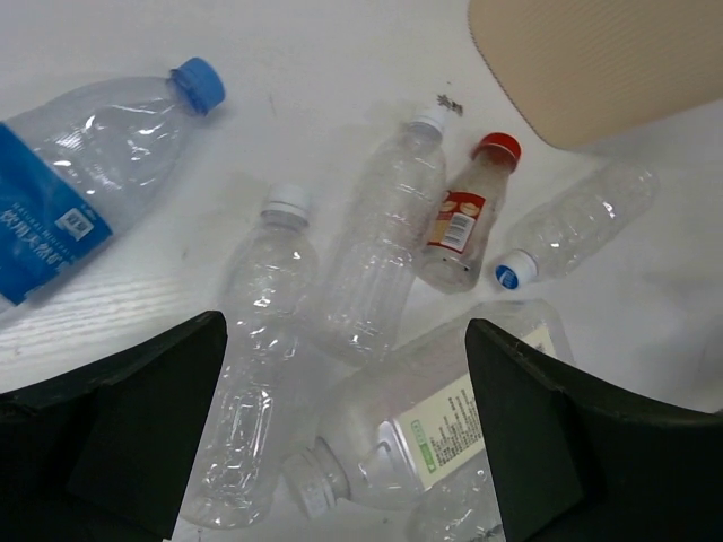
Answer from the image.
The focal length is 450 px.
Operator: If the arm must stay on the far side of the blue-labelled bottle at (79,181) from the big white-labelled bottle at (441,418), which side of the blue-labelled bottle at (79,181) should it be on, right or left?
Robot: left
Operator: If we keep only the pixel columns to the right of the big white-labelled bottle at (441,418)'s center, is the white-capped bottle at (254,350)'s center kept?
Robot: no
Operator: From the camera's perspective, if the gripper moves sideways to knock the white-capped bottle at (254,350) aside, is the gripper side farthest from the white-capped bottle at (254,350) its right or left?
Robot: right
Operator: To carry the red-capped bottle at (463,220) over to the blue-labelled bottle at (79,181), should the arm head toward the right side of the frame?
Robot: no
